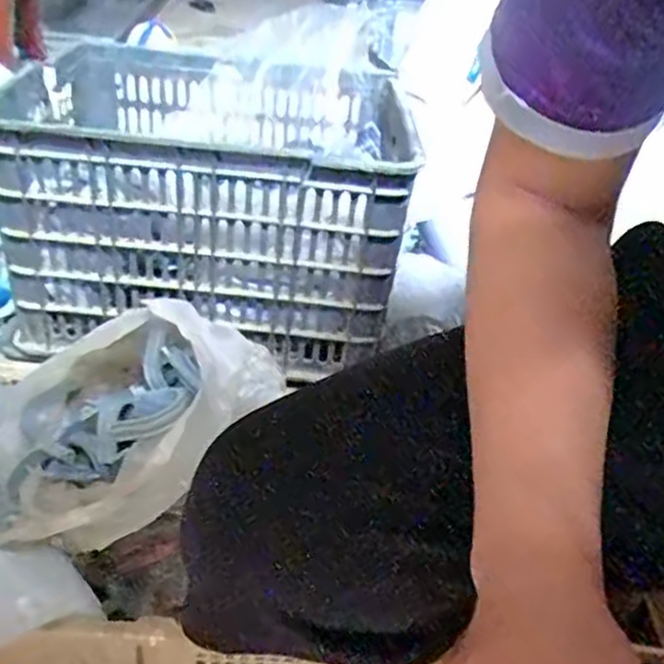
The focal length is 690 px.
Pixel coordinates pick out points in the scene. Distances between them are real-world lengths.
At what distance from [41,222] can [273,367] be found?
0.968ft

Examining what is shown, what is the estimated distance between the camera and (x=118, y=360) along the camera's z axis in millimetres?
777

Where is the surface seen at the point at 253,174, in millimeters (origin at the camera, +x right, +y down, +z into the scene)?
(-77, -154, 682)

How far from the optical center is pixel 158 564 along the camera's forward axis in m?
0.658

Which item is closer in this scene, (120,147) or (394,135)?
(120,147)

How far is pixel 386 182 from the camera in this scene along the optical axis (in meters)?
0.677

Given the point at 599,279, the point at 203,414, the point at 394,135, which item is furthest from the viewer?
the point at 394,135

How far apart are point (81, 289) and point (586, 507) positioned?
24.36 inches

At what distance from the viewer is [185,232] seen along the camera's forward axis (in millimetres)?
722

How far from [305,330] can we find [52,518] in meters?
0.334

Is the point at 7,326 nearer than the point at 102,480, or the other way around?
the point at 102,480

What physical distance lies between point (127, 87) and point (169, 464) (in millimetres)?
609

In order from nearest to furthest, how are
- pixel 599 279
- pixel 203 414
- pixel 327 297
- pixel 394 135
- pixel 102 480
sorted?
pixel 599 279 → pixel 203 414 → pixel 102 480 → pixel 327 297 → pixel 394 135

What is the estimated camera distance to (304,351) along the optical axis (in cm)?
80.9

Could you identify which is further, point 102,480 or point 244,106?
point 244,106

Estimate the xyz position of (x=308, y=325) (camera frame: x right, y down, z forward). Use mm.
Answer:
(-27, -7, 777)

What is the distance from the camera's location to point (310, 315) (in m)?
0.773

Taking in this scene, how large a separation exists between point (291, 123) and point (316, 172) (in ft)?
1.070

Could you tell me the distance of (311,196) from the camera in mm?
694

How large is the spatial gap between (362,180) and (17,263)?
380mm

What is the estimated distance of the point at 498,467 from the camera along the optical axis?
0.323 meters

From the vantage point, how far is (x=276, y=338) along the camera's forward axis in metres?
0.792

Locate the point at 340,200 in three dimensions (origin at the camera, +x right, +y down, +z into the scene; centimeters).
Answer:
(0.8, -13.1, 69.8)
